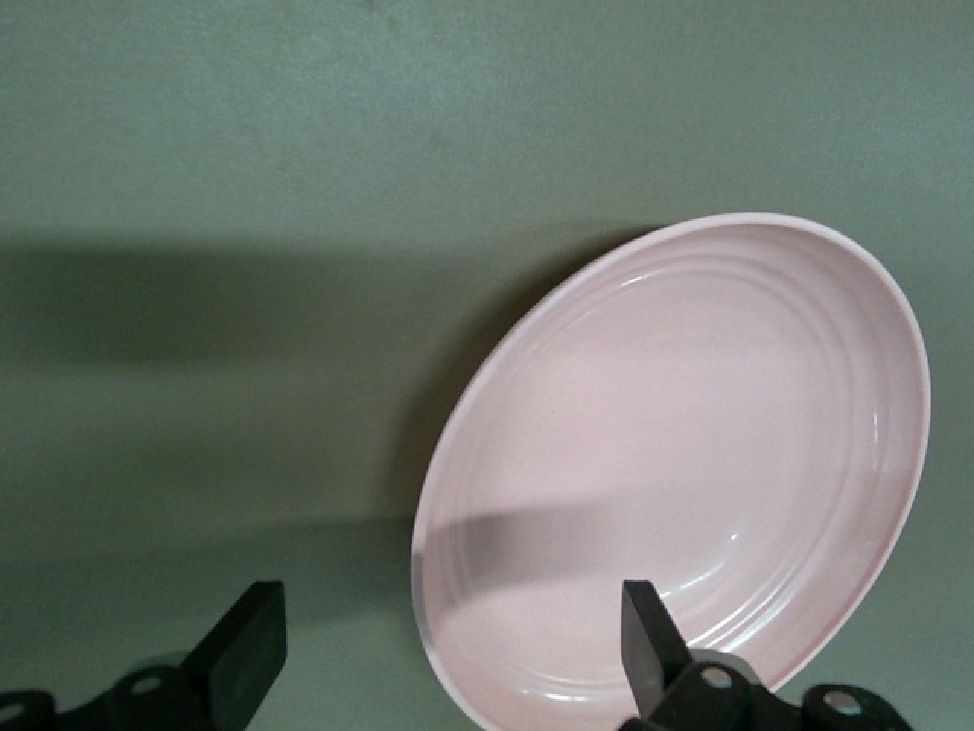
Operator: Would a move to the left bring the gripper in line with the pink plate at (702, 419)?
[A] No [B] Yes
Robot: [A] No
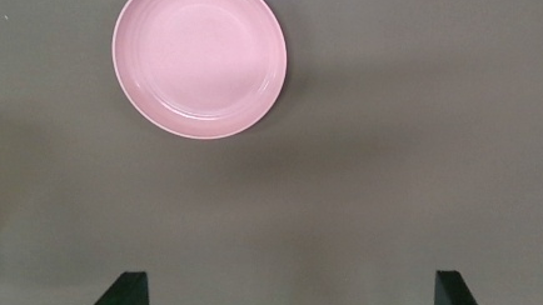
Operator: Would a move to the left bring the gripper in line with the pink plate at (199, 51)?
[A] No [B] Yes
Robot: [B] Yes
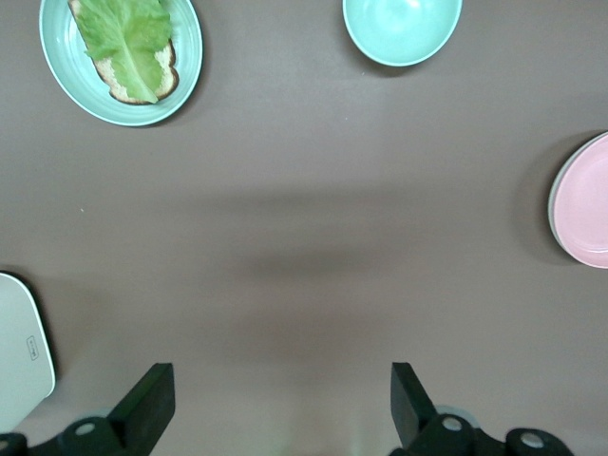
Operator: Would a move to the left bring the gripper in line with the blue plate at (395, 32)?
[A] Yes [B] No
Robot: [B] No
